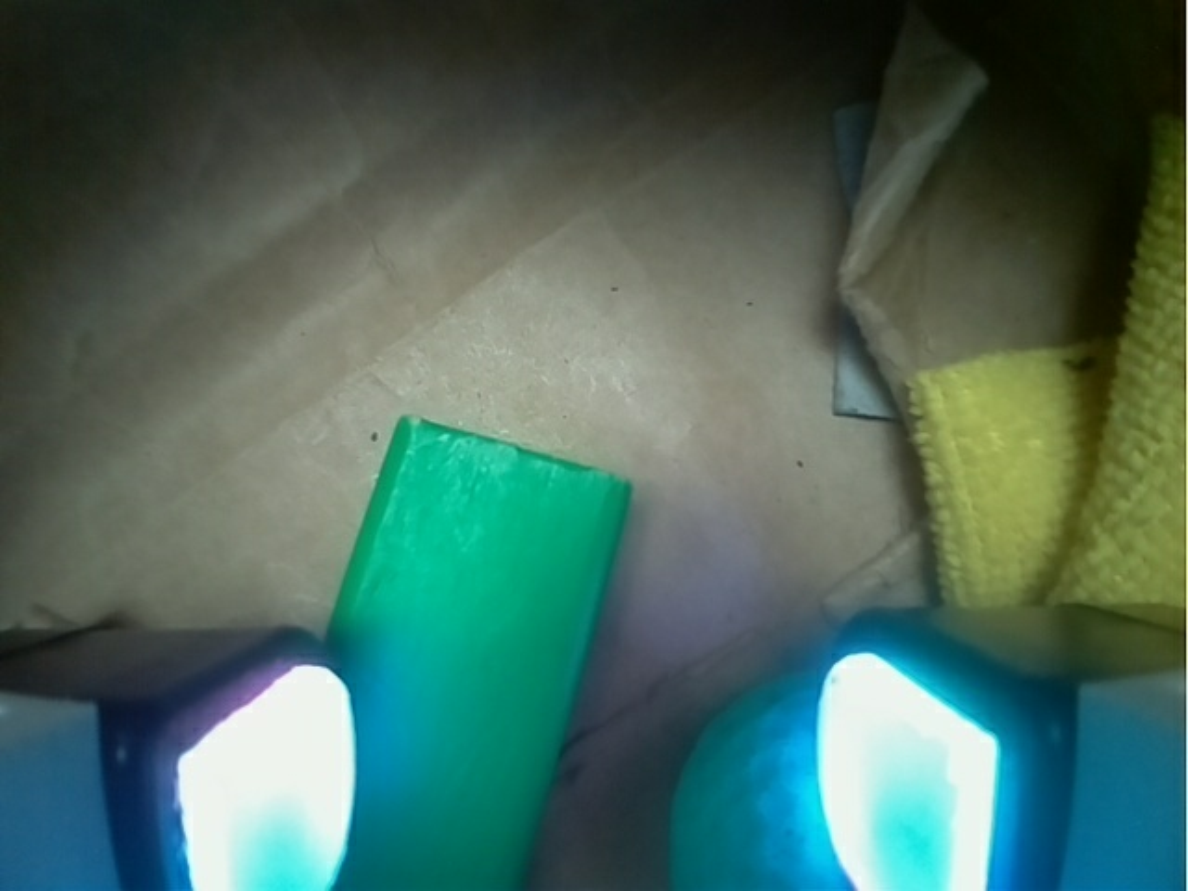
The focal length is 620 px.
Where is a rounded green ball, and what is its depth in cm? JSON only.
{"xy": [754, 817], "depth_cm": 7.3}
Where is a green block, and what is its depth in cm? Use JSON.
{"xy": [476, 633], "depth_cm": 7.1}
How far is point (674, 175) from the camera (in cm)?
8.8
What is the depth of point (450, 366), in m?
0.086
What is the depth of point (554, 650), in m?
0.071
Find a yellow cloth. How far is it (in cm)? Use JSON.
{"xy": [1058, 464], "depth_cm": 7.5}
